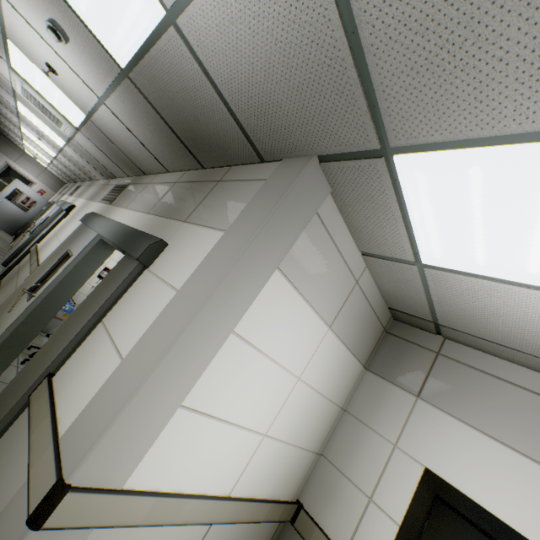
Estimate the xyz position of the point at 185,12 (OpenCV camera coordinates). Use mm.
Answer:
(-448, -1362, 1427)

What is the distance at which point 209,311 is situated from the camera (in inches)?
58.6

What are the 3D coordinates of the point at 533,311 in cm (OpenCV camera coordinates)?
(170, 27, 174)

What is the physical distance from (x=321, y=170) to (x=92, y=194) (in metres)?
6.63

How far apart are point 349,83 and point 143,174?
13.3 feet

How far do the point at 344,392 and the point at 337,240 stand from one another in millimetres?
1695

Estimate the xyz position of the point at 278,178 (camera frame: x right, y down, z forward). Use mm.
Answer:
(54, -619, 1825)

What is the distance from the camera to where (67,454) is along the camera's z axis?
4.29 ft

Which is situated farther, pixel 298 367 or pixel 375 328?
pixel 375 328

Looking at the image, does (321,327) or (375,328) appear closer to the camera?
(321,327)

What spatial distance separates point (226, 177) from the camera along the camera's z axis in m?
2.42

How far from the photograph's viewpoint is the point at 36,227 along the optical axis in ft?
26.3

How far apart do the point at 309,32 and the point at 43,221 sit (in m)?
9.85

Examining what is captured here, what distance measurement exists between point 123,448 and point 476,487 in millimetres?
2604

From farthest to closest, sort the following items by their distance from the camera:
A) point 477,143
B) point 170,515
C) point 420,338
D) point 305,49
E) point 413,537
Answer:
point 420,338
point 413,537
point 170,515
point 305,49
point 477,143

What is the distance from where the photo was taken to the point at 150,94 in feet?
7.47

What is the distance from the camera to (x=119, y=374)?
4.82ft

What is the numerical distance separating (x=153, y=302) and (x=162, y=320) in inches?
11.5

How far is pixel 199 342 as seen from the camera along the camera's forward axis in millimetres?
1490

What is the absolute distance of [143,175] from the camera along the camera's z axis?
450 centimetres

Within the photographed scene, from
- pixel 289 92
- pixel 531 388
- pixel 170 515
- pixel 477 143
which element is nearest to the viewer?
pixel 477 143

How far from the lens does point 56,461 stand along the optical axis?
1.29 m
